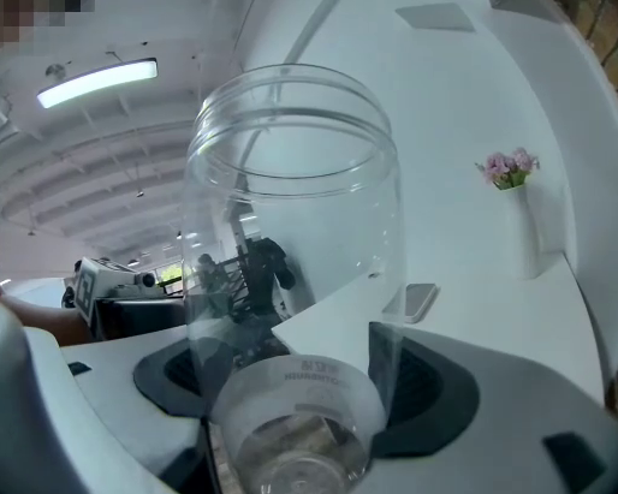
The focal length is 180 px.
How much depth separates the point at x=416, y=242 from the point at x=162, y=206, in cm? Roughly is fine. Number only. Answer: 327
